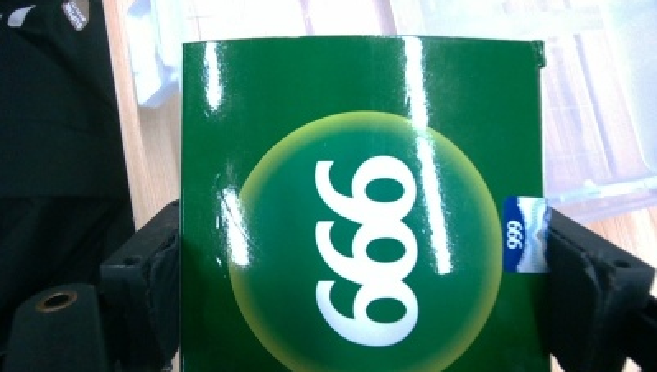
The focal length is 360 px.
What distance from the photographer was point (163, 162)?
10.88 inches

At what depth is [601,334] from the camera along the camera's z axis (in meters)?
0.06

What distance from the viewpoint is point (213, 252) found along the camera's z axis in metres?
0.07

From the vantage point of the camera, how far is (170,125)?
11.09 inches

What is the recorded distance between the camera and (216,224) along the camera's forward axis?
2.76 inches

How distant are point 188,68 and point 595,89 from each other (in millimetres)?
432

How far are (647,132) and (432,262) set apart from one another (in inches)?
17.21

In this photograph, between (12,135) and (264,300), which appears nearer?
(264,300)

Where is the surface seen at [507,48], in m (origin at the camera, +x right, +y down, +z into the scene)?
(0.036, -0.028, 0.073)

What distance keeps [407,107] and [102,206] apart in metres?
0.32

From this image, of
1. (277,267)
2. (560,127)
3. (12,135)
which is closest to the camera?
(277,267)

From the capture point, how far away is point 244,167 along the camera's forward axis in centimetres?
7.0

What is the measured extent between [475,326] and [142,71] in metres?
0.24

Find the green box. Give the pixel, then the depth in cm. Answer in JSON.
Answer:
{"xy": [359, 214], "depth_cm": 7.1}

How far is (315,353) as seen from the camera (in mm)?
70

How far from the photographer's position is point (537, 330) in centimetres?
7.4

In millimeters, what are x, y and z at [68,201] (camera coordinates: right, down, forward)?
(-205, 12, 275)

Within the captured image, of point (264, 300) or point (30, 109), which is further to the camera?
point (30, 109)
